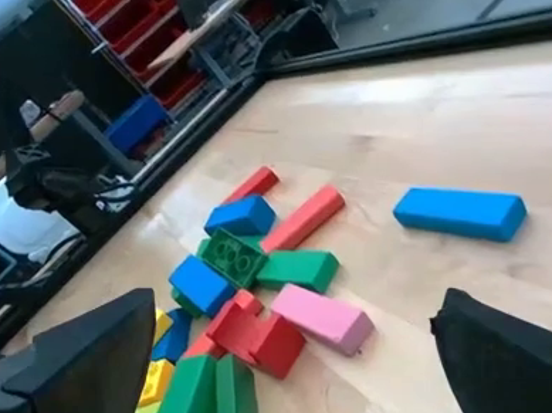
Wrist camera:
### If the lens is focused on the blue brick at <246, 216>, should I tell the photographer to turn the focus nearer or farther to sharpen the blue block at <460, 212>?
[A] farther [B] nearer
[B] nearer

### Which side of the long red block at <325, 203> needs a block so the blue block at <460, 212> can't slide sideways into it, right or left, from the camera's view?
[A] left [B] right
[B] right

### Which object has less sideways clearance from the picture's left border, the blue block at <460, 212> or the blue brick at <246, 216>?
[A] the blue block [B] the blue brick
[B] the blue brick

